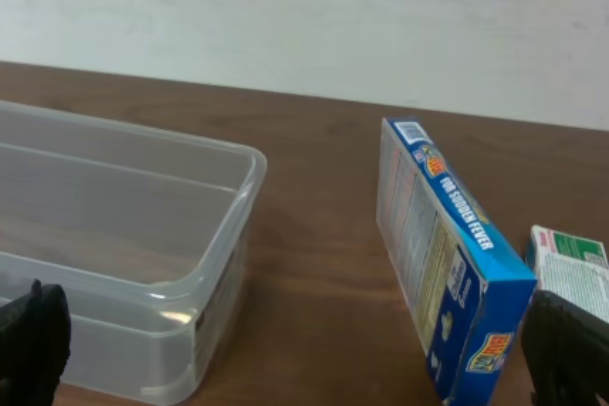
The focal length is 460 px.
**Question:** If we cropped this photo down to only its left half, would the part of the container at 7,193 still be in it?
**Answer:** yes

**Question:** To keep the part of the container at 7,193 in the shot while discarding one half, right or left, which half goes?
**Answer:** right

